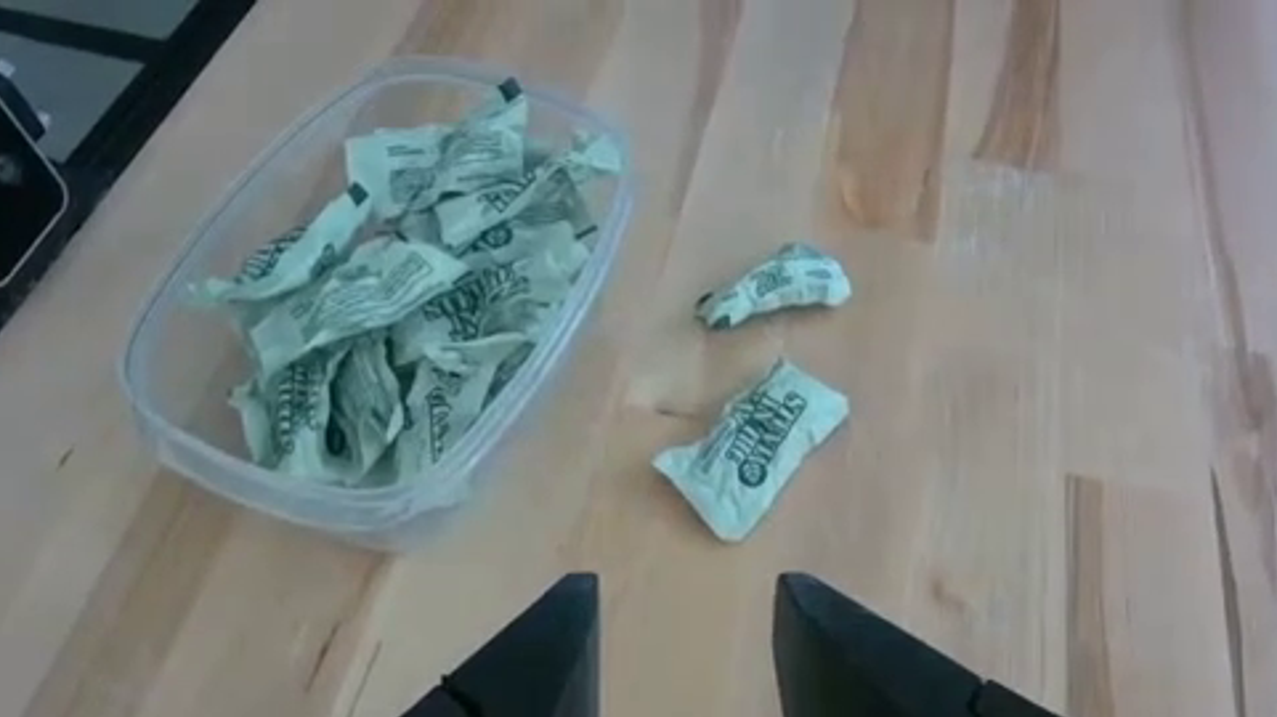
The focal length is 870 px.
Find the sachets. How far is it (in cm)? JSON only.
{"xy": [750, 444], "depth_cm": 24.3}
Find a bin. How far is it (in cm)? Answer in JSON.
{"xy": [179, 436], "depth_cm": 22.8}
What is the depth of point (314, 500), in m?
0.21
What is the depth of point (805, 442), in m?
0.25
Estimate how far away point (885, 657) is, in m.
0.08
